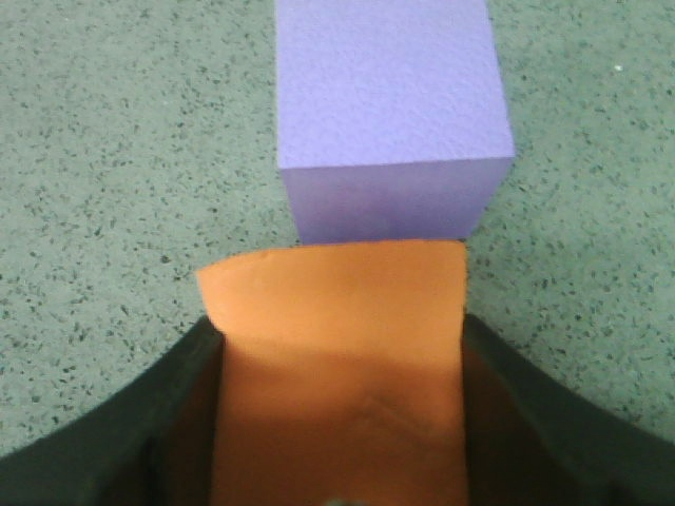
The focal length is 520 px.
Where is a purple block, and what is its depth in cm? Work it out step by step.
Pixel: (394, 131)
Opposite edges: (277, 121), (507, 119)
Span in pixels = sqrt((507 - 277)**2 + (121 - 119)**2) = 230 px
True span ~ 6.0 cm
Distance = focal length * true span / span in pixels = 520 * 6.0 / 230 = 13.6 cm
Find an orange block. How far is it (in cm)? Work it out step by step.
Pixel: (341, 406)
Opposite edges: (222, 375), (461, 372)
Span in pixels = sqrt((461 - 222)**2 + (375 - 372)**2) = 239 px
True span ~ 4.8 cm
Distance = focal length * true span / span in pixels = 520 * 4.8 / 239 = 10.4 cm
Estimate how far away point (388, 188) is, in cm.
14.4
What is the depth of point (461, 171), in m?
0.136
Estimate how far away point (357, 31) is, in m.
0.147
